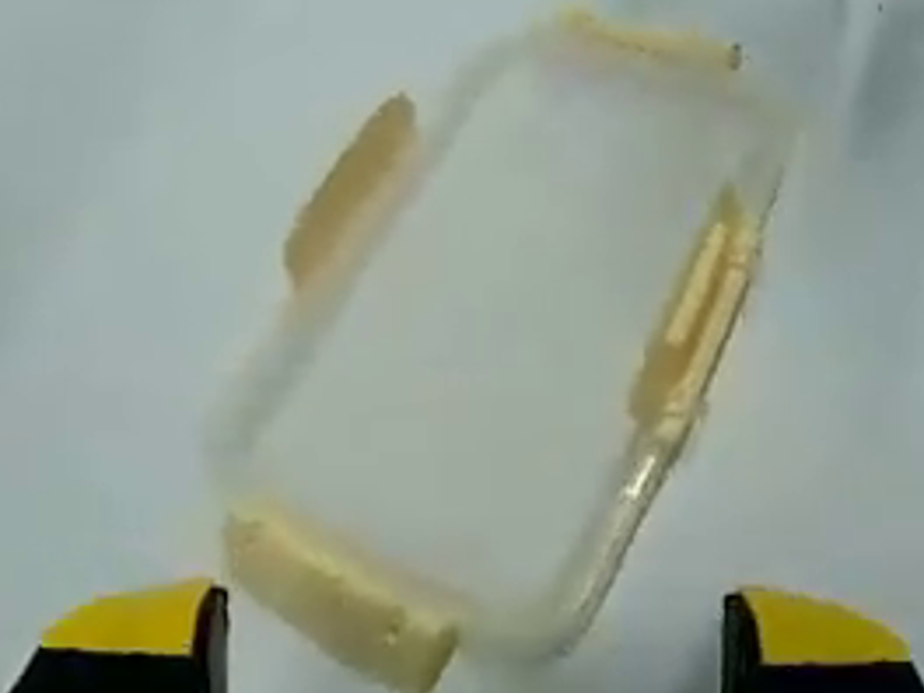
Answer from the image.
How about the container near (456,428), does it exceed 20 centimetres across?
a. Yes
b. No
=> b.
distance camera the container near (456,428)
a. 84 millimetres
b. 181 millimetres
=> b.
